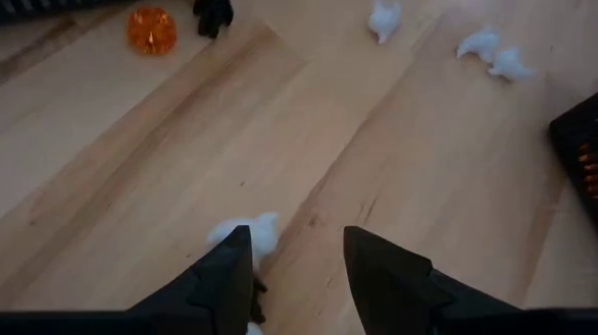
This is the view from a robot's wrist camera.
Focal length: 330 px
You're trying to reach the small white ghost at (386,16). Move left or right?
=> The answer is right.
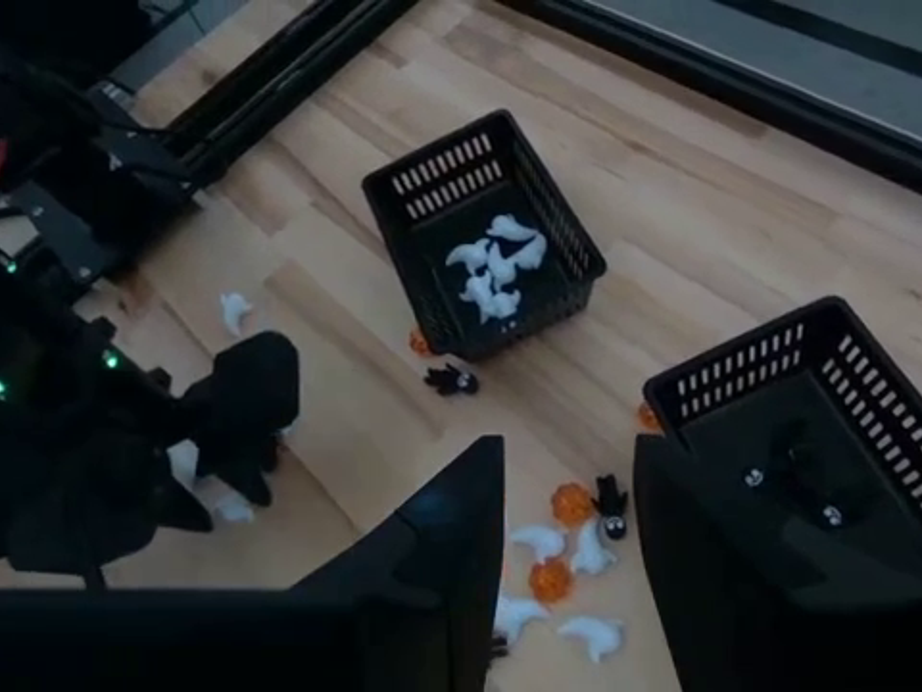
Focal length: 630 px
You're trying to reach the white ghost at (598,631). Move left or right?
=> The answer is right.
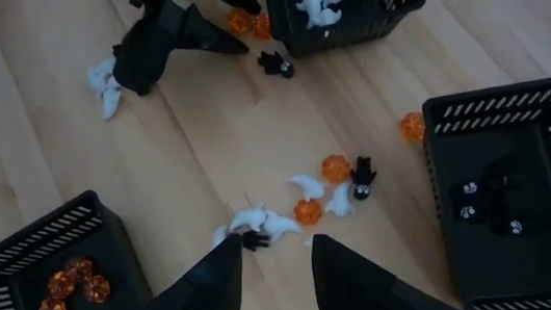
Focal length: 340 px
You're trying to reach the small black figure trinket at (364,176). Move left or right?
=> The answer is right.
